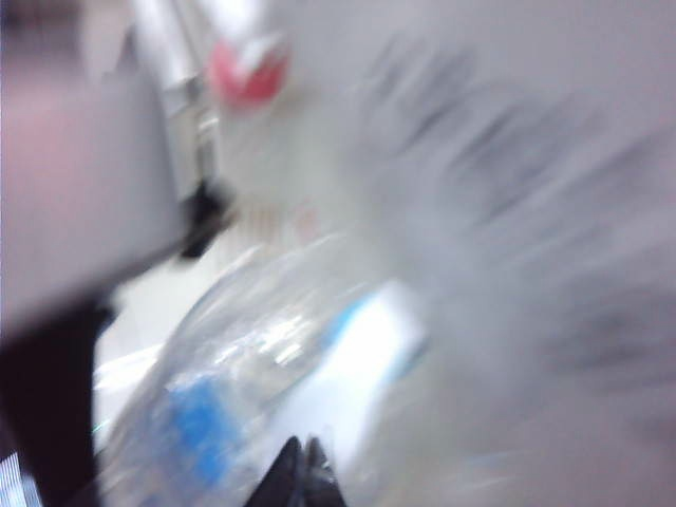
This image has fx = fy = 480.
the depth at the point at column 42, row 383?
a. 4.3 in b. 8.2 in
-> a.
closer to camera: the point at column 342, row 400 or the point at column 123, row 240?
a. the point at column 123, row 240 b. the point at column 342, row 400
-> a.
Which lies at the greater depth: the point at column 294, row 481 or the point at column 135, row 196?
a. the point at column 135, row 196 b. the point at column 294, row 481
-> b.
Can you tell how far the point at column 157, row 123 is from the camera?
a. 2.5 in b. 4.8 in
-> a.
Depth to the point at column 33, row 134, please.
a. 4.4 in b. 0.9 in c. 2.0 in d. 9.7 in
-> c.
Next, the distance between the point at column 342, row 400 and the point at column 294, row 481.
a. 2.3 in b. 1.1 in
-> b.
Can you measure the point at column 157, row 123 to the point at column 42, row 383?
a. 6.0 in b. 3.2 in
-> b.
